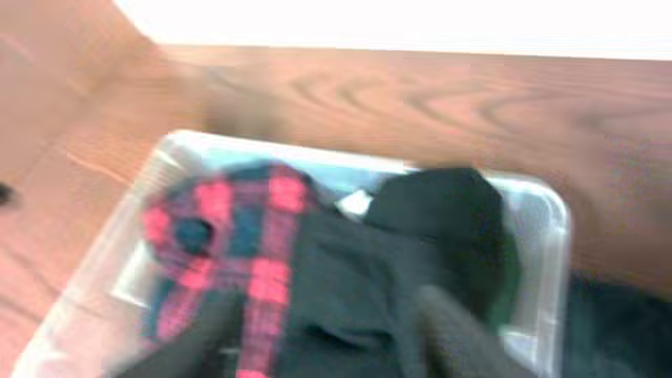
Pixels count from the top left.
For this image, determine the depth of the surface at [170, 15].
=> About 70.7 centimeters.
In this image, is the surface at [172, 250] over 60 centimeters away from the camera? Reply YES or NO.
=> NO.
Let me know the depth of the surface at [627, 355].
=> About 25.8 centimeters.
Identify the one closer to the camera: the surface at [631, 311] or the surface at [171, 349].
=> The surface at [171, 349].
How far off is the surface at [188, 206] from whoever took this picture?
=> About 34.6 centimeters.
